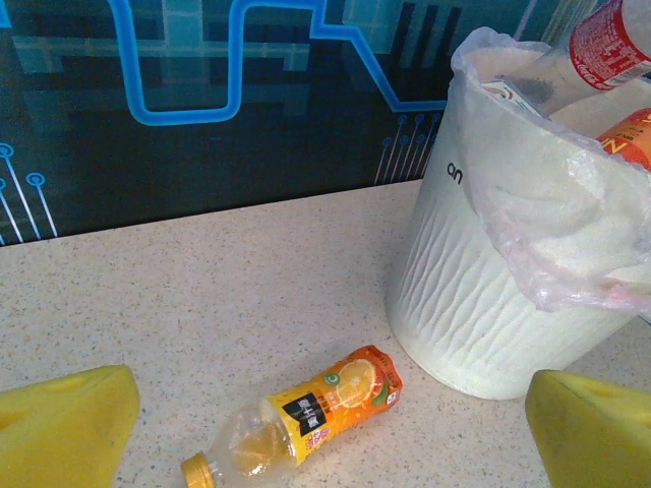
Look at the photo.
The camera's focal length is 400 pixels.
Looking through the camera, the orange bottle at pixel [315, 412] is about 33.7 centimetres away.
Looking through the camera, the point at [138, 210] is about 53.9 centimetres away.
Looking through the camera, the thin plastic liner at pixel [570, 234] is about 27.4 centimetres away.
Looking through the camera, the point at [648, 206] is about 24.4 centimetres away.
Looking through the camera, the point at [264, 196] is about 62.6 centimetres away.
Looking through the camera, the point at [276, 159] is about 59.0 centimetres away.
